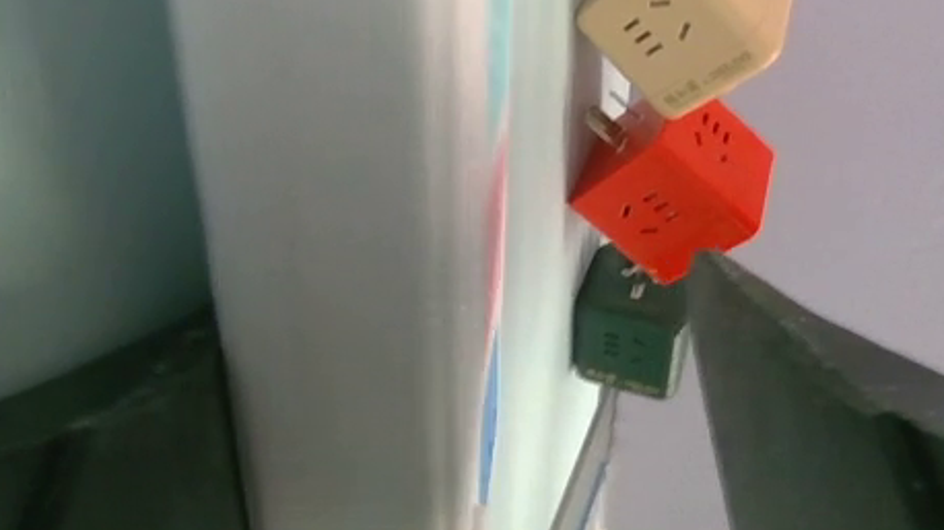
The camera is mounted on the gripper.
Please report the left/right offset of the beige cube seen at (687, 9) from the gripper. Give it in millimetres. Right by 67 millimetres
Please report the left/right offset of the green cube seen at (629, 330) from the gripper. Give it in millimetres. Right by 64 millimetres
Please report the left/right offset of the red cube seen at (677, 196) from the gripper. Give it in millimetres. Right by 73 millimetres
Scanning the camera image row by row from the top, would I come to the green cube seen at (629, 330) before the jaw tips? No
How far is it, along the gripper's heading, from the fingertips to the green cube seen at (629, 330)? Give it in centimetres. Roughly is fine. 12 centimetres
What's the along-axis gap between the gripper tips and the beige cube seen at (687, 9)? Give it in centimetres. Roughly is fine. 15 centimetres
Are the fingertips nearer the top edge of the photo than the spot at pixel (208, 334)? Yes
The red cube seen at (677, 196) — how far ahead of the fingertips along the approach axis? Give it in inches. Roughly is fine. 5 inches
